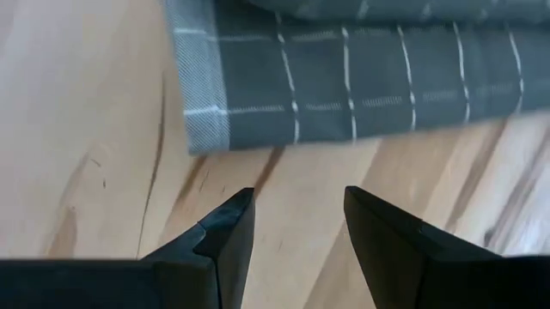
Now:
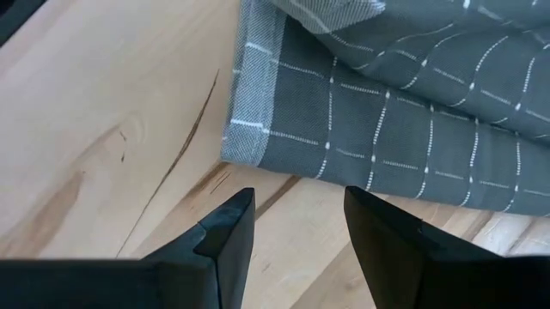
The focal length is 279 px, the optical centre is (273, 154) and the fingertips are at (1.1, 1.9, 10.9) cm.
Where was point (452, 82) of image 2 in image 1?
out of view
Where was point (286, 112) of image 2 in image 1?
[240, 86]
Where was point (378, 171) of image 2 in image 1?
[360, 115]
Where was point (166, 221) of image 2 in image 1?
[167, 229]
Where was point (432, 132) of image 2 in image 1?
[407, 57]
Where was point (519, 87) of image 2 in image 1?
out of view
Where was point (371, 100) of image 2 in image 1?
[330, 45]
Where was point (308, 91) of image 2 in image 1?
[258, 58]
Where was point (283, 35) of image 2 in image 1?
[213, 9]
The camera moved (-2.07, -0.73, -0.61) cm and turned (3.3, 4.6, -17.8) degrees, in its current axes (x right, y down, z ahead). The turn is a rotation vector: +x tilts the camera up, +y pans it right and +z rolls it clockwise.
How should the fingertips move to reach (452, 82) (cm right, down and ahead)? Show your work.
In image 1: out of view, so can't triangulate
Estimated depth ≈ 13.5 cm
Right of the camera = (x - centre x) × depth / focal length = (452 - 273) × 13.5 / 279 = 8.7 cm
Down from the camera = (y - centre y) × depth / focal length = (82 - 154) × 13.5 / 279 = -3.5 cm
Offset = (right, down, depth) - fingertips = (8.7, -3.5, 13.5) - (1.1, 1.9, 10.9) = (7.6, -5.4, 2.6) cm
Between the fingers? no
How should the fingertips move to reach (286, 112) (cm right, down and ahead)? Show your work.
In image 1: (240, 86)
Lens distortion: small
Corrected for the turn = (240, 86) rotated by (-3.3, -4.6, 17.8) degrees = (238, 92)
Disparity in x = 238 - 286 = -48 px
Pixels from centre = 238 - 273 = -35 px
Depth = (focal length × move right - pixels from centre × move ahead) / disparity = (279 × (-2.07) - (-35) × (-0.61)) / (-48) = (-577.53 - 21.35) / (-48) = -598.88 / (-48) = 12.5 cm
Right of the camera = (x - centre x) × depth / focal length = (286 - 273) × 12.5 / 279 = 0.6 cm
Down from the camera = (y - centre y) × depth / focal length = (112 - 154) × 12.5 / 279 = -1.9 cm
Offset = (right, down, depth) - fingertips = (0.6, -1.9, 12.5) - (1.1, 1.9, 10.9) = (-0.5, -3.8, 1.6) cm
Between the fingers? no
